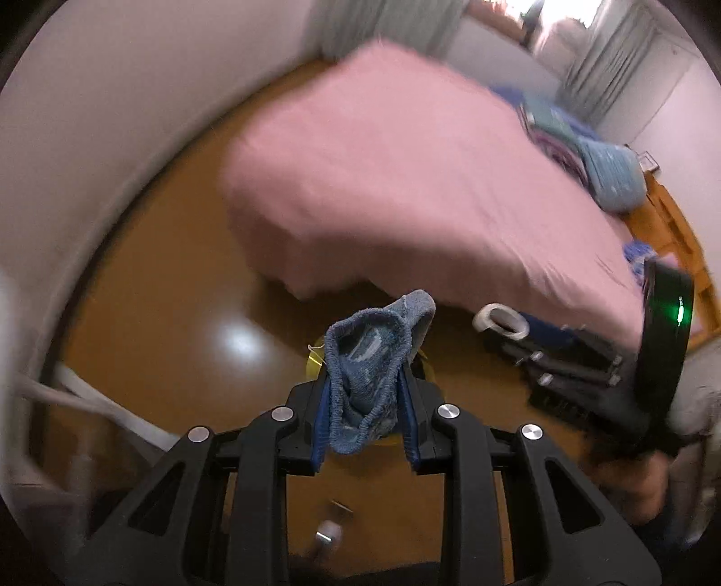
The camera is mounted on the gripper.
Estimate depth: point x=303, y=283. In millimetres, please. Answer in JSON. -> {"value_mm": 579}
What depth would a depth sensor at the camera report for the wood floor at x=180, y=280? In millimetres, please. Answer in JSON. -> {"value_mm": 721}
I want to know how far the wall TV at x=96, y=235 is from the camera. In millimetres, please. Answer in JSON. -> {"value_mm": null}
